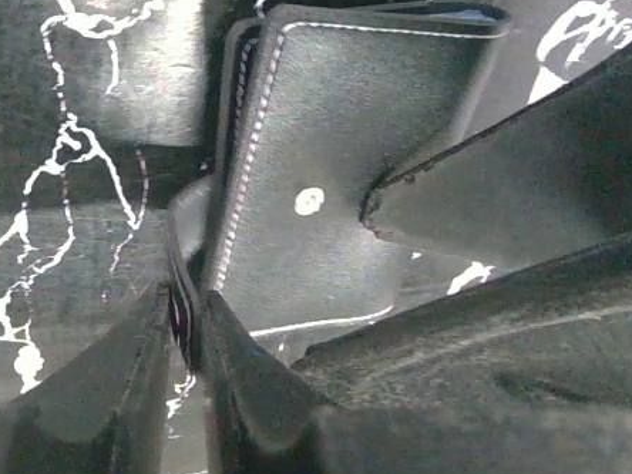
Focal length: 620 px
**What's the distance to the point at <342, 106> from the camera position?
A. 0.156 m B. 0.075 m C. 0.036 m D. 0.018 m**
A. 0.156 m

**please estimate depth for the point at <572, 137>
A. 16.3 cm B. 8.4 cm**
A. 16.3 cm

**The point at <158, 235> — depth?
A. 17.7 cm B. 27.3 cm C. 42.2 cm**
A. 17.7 cm

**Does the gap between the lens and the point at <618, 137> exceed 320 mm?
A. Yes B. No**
B. No

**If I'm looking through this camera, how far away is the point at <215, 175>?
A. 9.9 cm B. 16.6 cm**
B. 16.6 cm

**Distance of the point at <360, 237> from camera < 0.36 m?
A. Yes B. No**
A. Yes

